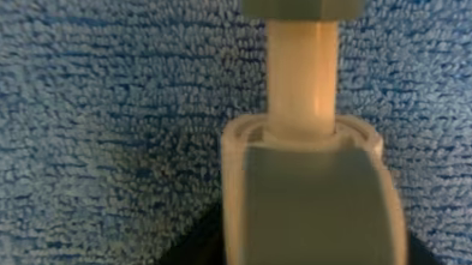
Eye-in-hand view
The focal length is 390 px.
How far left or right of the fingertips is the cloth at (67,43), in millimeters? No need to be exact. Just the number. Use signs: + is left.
50
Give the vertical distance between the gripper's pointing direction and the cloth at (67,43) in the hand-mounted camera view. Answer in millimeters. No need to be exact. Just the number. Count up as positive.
43
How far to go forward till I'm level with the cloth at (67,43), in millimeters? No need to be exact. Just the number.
9
